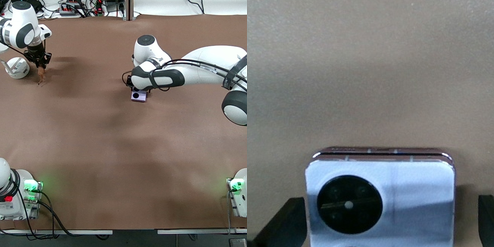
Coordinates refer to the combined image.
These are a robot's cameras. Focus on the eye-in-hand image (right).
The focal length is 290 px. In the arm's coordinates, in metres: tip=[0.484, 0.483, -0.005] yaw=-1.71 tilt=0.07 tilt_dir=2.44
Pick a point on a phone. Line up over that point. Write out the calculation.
Phone: pixel (383, 215)
Where the gripper would land: (392, 200)
Offset right in the image ≈ -0.002 m
Offset up in the image ≈ 0.006 m (measured in the arm's xy plane; from this camera angle, the point appears below the landing spot)
Image right, in the arm's axes = (cos(yaw), sin(yaw)) = (cos(-1.71), sin(-1.71)) = (-0.139, -0.990)
Image up, in the arm's axes = (-sin(yaw), cos(yaw)) = (0.990, -0.139)
Move = offset right × image right + offset up × image up = -0.002 × (-0.139, -0.990) + 0.006 × (0.990, -0.139) = (0.006, 0.001) m
New position = tip + move = (0.484, 0.483) + (0.006, 0.001) = (0.490, 0.484) m
Length of the move = √(0.006² + 0.001²) = 0.006 m
Lined up to begin with (within 0.02 m)? 0.006 < 0.02, so yes
